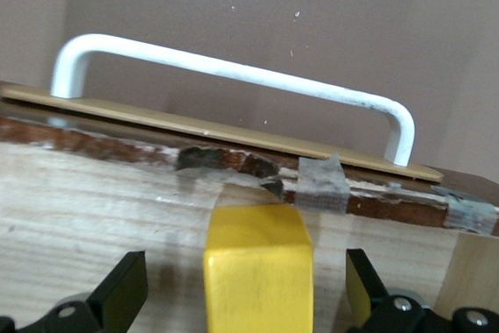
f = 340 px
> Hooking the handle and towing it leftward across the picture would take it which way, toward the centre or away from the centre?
away from the centre
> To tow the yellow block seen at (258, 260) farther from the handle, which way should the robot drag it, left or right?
right
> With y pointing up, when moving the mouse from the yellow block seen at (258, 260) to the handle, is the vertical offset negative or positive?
positive
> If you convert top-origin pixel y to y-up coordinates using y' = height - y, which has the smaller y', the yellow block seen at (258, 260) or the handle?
the yellow block
